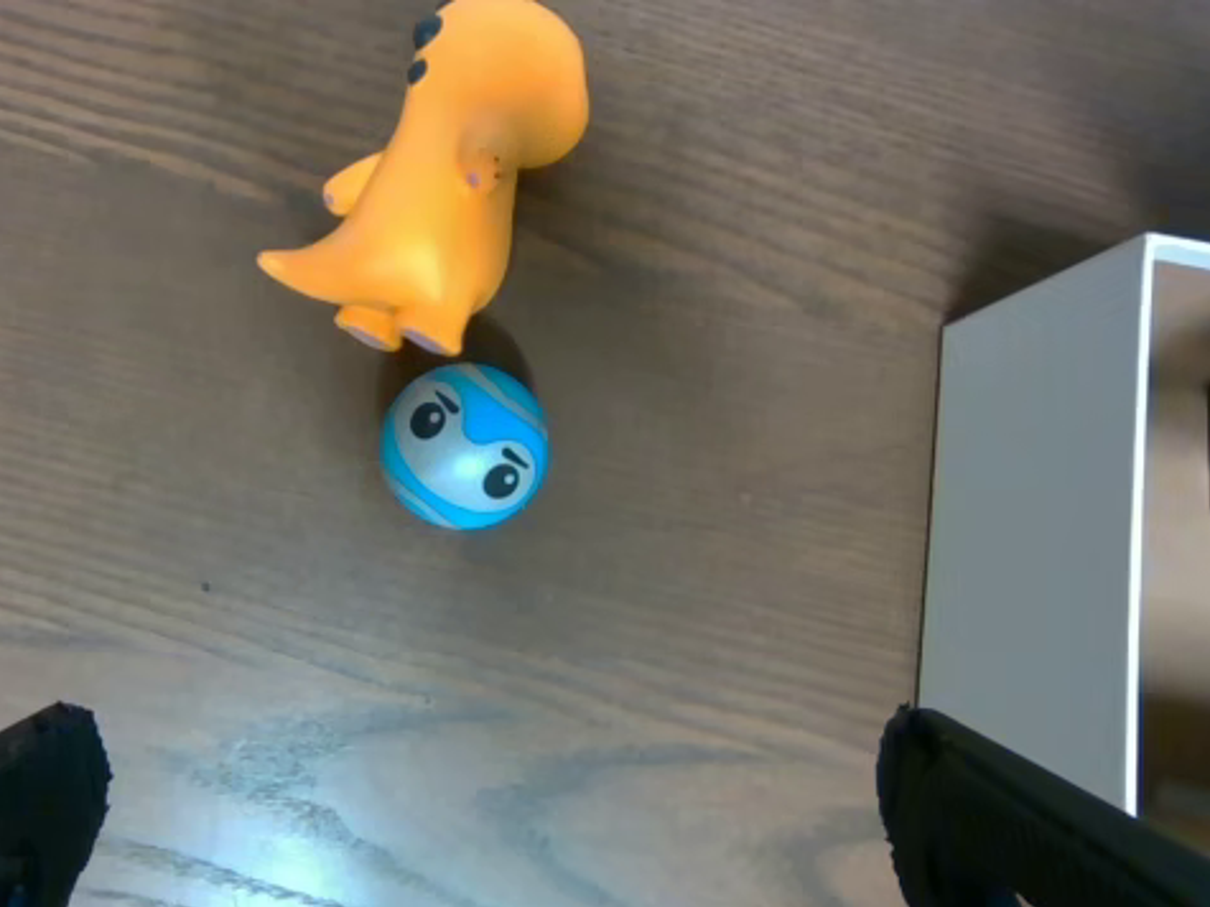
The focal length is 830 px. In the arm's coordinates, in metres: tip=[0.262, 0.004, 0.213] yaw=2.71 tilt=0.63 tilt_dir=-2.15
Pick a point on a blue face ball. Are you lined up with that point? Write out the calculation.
Blue face ball: pixel (462, 436)
Going straight down, the gripper lands at: (415, 646)
Offset right in the picture ≈ 0.011 m
Offset up in the picture ≈ 0.069 m
Picture right, in the arm's axes = (cos(yaw), sin(yaw)) = (cos(2.71), sin(2.71)) = (-0.908, 0.418)
Picture up, in the arm's axes = (-sin(yaw), cos(yaw)) = (-0.418, -0.908)
Move = offset right × picture right + offset up × picture up = 0.011 × (-0.908, 0.418) + 0.069 × (-0.418, -0.908) = (-0.039, -0.058) m
New position = tip + move = (0.262, 0.004) + (-0.039, -0.058) = (0.223, -0.054) m
Length of the move = √((-0.039)² + (-0.058)²) = 0.070 m
Lined up (within 0.02 m)? 0.070 ≥ 0.02, so no
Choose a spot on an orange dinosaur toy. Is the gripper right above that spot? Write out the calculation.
Orange dinosaur toy: pixel (406, 266)
Going straight down, the gripper lands at: (415, 646)
Offset right in the picture ≈ -0.008 m
Offset up in the picture ≈ 0.126 m
Picture right, in the arm's axes = (cos(yaw), sin(yaw)) = (cos(2.71), sin(2.71)) = (-0.908, 0.418)
Picture up, in the arm's axes = (-sin(yaw), cos(yaw)) = (-0.418, -0.908)
Move = offset right × picture right + offset up × picture up = -0.008 × (-0.908, 0.418) + 0.126 × (-0.418, -0.908) = (-0.045, -0.118) m
New position = tip + move = (0.262, 0.004) + (-0.045, -0.118) = (0.217, -0.114) m
Length of the move = √((-0.045)² + (-0.118)²) = 0.126 m
Lined up (within 0.02 m)? 0.126 ≥ 0.02, so no
